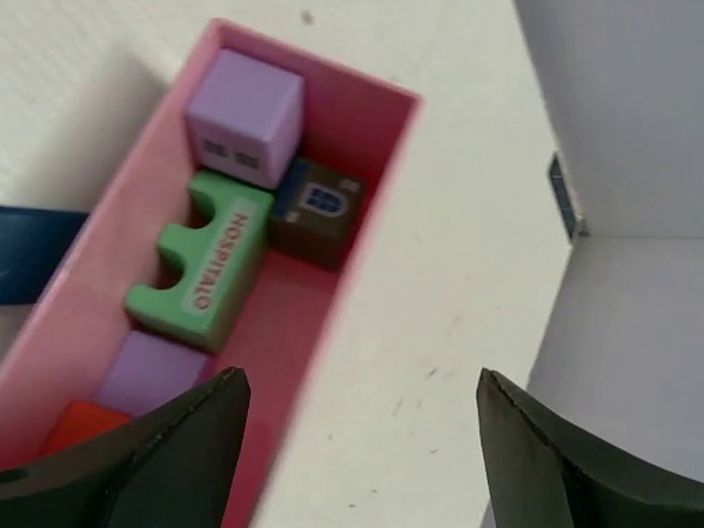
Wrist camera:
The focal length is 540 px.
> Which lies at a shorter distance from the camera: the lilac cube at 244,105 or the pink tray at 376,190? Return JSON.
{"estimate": "lilac cube"}
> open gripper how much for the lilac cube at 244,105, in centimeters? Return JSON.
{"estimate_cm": 4}
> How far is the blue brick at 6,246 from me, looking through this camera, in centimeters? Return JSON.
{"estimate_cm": 16}
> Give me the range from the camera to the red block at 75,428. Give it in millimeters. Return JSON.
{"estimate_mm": 162}
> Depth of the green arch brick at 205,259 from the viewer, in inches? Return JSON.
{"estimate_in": 7}
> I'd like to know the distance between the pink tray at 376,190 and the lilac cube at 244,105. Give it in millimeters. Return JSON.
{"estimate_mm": 59}
